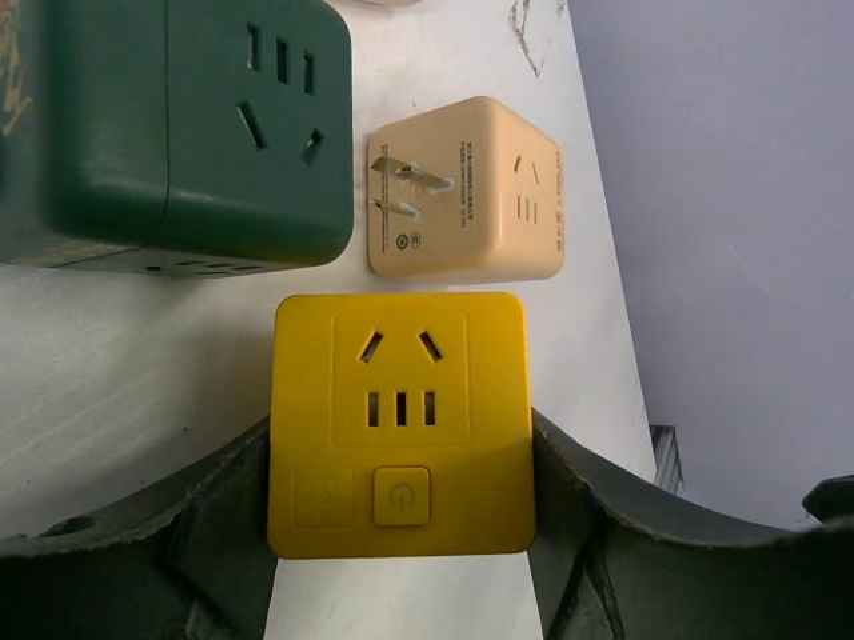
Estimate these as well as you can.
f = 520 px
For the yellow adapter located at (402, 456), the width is 5.5 cm.
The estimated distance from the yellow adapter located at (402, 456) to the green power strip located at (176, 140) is 7.2 cm.
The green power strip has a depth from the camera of 7.9 cm.
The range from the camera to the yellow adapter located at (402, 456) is 11.0 cm.
